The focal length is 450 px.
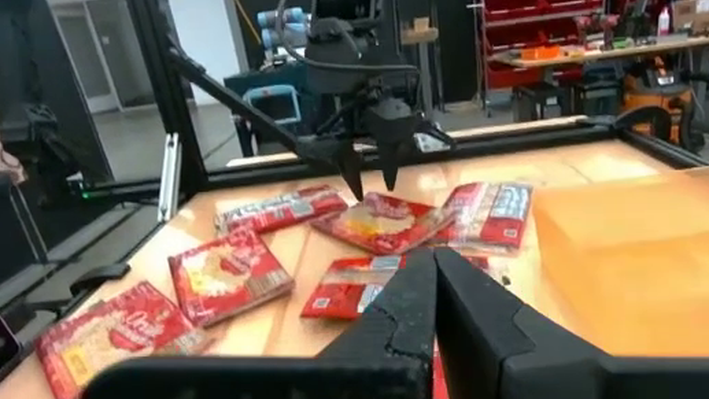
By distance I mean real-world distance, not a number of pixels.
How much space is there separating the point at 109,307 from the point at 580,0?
4.46 meters

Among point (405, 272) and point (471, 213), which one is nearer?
point (405, 272)

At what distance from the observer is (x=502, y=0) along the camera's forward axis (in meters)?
3.92

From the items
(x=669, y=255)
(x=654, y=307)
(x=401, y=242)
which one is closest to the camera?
(x=654, y=307)

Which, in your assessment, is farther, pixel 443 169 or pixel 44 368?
pixel 443 169

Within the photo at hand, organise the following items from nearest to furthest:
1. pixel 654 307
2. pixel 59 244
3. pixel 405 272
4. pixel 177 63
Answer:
pixel 405 272
pixel 654 307
pixel 177 63
pixel 59 244

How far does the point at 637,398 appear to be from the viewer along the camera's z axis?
3.4 centimetres

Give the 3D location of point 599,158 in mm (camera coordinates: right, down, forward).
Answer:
(368, -62, 635)

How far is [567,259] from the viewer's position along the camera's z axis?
35.5 cm

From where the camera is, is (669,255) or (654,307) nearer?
(654,307)

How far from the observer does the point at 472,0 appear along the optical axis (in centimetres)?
421.8

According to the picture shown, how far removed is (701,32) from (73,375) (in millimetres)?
3856

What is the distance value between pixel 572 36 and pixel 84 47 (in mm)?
3981

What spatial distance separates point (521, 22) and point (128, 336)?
13.673 ft

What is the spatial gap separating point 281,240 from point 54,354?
0.799 ft

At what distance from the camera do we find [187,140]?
29.31 inches

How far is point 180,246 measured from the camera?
58.3cm

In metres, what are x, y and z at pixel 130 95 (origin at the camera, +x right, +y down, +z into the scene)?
(-1.892, -0.888, 3.865)

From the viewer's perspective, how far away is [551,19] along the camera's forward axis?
12.222 feet

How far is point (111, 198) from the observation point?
32.14 inches

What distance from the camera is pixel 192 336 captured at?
374 mm

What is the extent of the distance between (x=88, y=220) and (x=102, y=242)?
1.525 feet

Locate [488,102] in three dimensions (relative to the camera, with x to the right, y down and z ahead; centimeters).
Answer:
(137.0, -99.0, 438.7)
